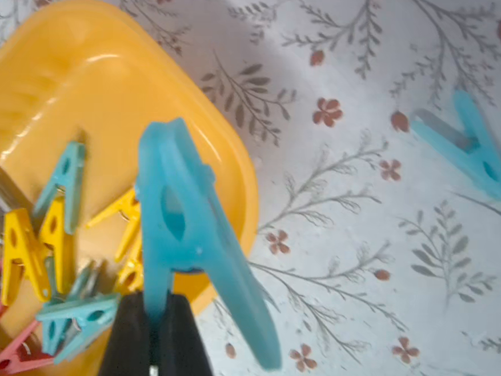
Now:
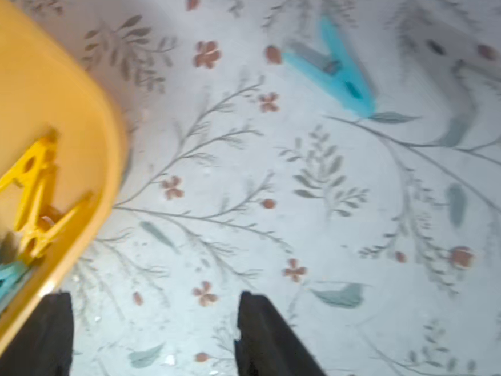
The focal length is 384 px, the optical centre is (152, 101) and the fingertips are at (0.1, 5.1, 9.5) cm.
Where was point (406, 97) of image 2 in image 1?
out of view
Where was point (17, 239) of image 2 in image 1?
[114, 270]
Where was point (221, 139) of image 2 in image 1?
[336, 200]
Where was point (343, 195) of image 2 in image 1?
[466, 279]
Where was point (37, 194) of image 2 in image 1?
[142, 228]
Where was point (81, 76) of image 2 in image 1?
[208, 119]
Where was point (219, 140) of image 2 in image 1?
[332, 201]
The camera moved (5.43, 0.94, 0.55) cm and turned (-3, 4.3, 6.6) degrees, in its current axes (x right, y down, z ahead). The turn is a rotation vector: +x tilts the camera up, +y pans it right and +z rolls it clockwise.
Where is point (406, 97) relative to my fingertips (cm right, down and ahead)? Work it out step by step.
Match in image 1: out of view, so can't triangulate
Estimated depth ≈ 21.5 cm
Right of the camera = (x − centre x) × depth / focal length = (406 − 152) × 21.5 / 384 = 14.2 cm
Down from the camera = (y − centre y) × depth / focal length = (97 − 101) × 21.5 / 384 = -0.2 cm
Offset = (right, down, depth) − fingertips = (14.2, -0.2, 21.5) − (0.1, 5.1, 9.5) = (14.1, -5.3, 12.0) cm
Would closing now pinch that exact spot? no
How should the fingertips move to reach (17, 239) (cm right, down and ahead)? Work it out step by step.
Match in image 1: (114, 270)
Lens distortion: small
Without the rotation = (114, 270) rotated by (3, -4.3, -6.6) degrees = (104, 253)
Shift in x = 104 − 17 = 87 px
Pixels from centre = 104 − 152 = -48 px
Depth = (focal length × move right − pixels from centre × move ahead) / shift = (384 × 5.43 − (-48) × 0.55) / 87 = (2085.12 − (-26.4)) / 87 = 2111.52 / 87 = 24.3 cm
Right of the camera ≈ -8.6 cm
Down from the camera ≈ 8.2 cm
Offset = (right, down, depth) − fingertips = (-8.6, 8.2, 24.3) − (0.1, 5.1, 9.5) = (-8.7, 3.1, 14.8) cm
Would closing now pinch that exact spot? no
